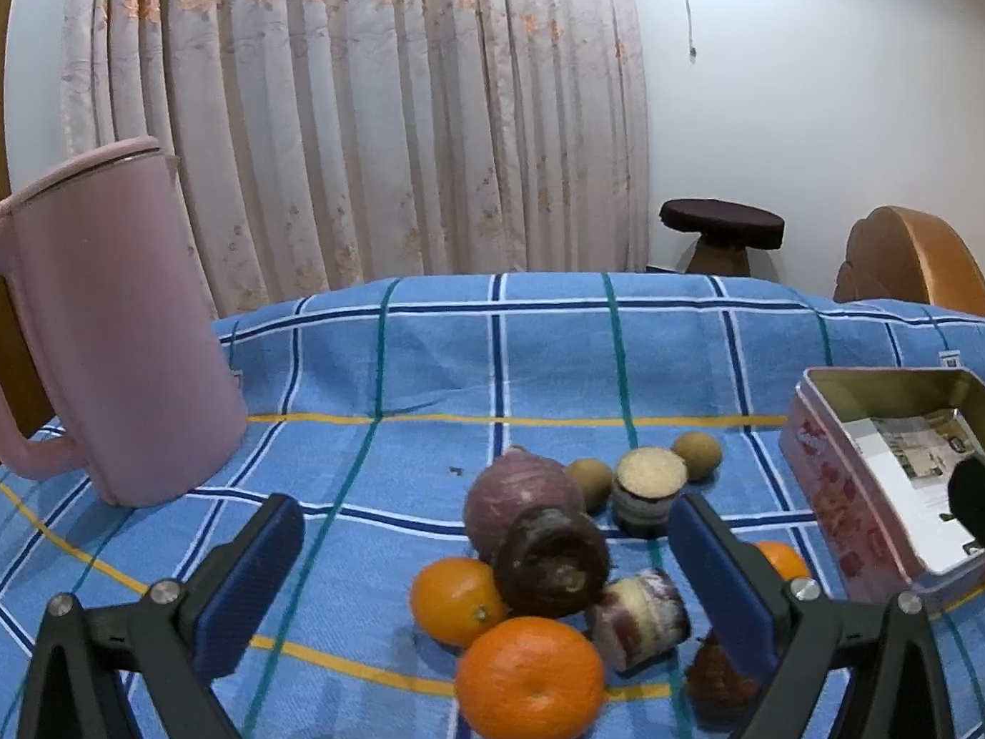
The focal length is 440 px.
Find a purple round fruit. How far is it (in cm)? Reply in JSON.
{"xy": [519, 502], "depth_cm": 15.4}
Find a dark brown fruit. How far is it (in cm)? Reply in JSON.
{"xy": [551, 563], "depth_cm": 13.0}
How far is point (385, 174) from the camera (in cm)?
102.6
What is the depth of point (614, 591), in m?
0.133
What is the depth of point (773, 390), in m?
0.240
